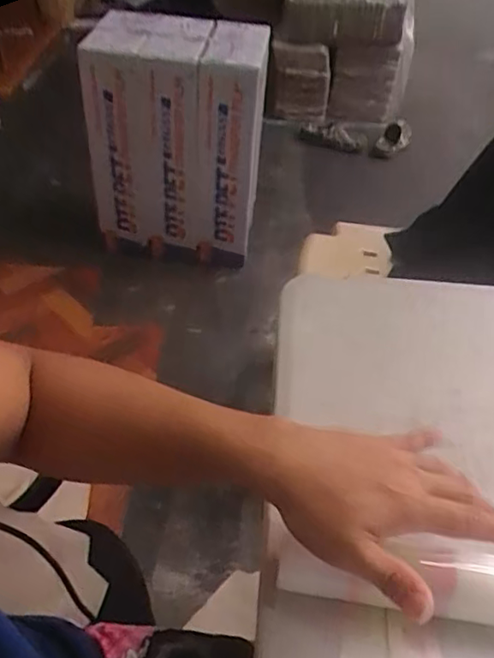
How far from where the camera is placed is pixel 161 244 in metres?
1.964

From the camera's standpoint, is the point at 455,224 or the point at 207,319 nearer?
the point at 455,224

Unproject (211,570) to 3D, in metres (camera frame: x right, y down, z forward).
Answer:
(-0.074, 0.497, 1.219)

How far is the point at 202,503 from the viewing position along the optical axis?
1266mm

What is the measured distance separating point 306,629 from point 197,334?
1.421 m

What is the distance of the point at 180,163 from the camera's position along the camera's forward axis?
5.777 ft

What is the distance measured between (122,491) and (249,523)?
0.972ft

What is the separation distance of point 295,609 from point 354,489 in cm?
11.7

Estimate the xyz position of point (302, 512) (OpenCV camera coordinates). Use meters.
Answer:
(0.034, 0.113, 0.363)

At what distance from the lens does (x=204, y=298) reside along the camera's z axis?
183.0 cm

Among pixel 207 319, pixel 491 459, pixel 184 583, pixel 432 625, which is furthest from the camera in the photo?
pixel 207 319

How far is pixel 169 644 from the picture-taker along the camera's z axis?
560mm

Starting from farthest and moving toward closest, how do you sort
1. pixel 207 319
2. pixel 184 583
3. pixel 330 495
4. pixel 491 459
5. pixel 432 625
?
1. pixel 207 319
2. pixel 184 583
3. pixel 491 459
4. pixel 432 625
5. pixel 330 495

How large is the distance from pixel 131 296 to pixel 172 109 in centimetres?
62.2

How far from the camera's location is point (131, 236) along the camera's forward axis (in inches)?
77.19

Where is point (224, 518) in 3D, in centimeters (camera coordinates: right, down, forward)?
(-4.7, 40.1, 125.2)

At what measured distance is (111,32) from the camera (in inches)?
60.79

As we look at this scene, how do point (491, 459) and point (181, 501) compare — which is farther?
point (181, 501)

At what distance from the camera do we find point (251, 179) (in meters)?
1.796

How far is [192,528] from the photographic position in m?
1.248

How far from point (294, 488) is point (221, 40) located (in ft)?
5.454

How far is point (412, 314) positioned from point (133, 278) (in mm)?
1432
